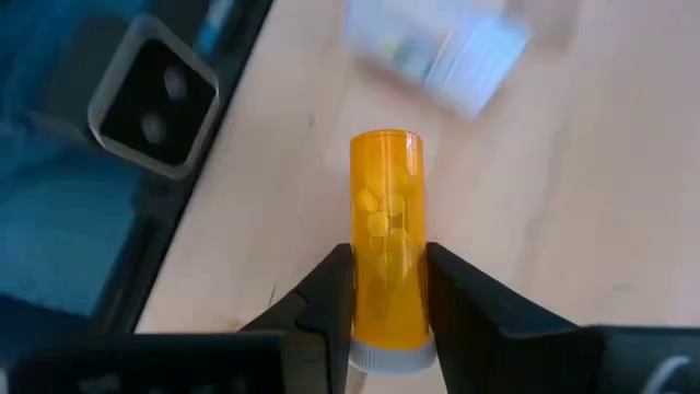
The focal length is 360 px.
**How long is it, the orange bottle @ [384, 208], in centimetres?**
6.5

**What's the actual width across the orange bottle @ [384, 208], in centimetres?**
2.0

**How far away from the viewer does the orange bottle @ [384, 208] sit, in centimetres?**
9.5

